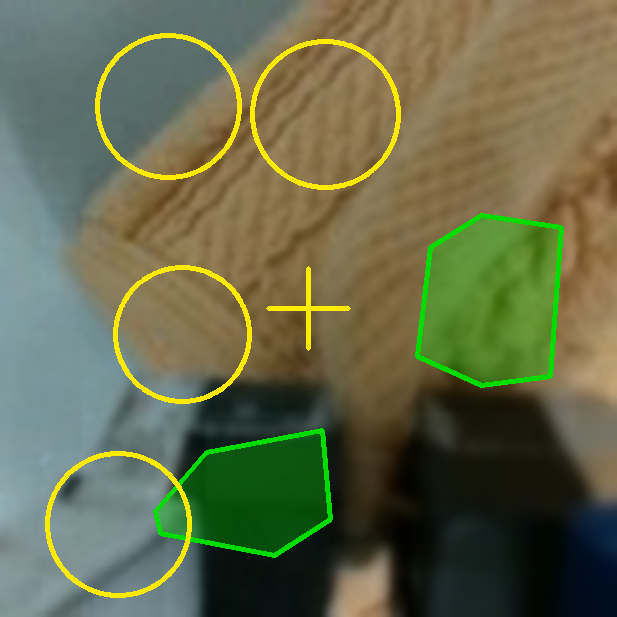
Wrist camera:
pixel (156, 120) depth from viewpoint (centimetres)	13.9
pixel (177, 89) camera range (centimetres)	13.8
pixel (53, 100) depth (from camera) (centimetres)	13.4
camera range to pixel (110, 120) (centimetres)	13.8
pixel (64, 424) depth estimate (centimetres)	17.8
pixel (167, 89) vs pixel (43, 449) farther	pixel (43, 449)
